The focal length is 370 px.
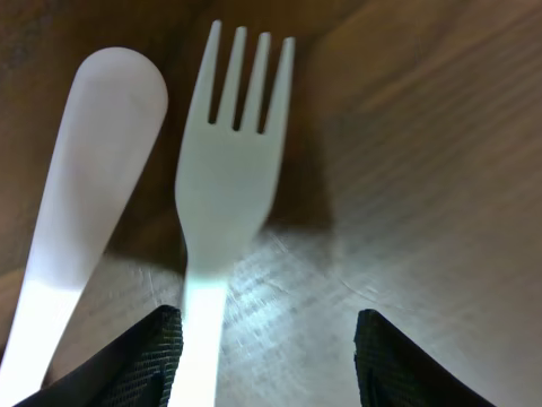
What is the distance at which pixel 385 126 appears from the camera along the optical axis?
0.323 ft

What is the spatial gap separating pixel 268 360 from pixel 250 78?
88 millimetres

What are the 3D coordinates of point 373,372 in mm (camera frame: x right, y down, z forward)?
(23, 39, 84)

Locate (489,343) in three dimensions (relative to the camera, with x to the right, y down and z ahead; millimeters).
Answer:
(74, 47, 124)

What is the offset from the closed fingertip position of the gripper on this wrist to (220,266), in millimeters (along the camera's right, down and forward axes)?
(-13, -16, 13)

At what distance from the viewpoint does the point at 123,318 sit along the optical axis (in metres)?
0.11

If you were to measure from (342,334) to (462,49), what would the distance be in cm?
9.0

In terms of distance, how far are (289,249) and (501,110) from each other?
0.229 feet

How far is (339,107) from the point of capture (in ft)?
0.32

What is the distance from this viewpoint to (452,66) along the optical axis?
0.310 feet

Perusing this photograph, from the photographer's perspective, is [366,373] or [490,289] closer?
[366,373]

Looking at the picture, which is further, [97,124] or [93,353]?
[93,353]

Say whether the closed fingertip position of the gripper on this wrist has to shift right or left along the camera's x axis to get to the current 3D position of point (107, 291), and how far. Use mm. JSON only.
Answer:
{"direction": "left", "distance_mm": 48}

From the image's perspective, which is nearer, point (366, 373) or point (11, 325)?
point (366, 373)

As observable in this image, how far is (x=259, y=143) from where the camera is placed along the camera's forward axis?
9.7cm

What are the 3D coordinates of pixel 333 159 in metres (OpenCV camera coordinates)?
(0.017, -0.012, 0.101)

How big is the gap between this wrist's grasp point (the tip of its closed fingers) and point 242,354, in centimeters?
3.0

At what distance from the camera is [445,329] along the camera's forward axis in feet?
0.40

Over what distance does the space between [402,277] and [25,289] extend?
11.3 centimetres

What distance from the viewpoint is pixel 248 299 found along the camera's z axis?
0.372ft

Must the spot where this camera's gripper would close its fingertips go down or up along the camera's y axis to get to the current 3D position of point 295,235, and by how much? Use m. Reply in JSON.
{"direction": "up", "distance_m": 0.025}

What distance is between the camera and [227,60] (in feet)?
0.30

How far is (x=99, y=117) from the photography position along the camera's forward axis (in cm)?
9.3

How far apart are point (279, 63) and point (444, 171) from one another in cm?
5.5

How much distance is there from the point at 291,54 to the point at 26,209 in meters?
0.08
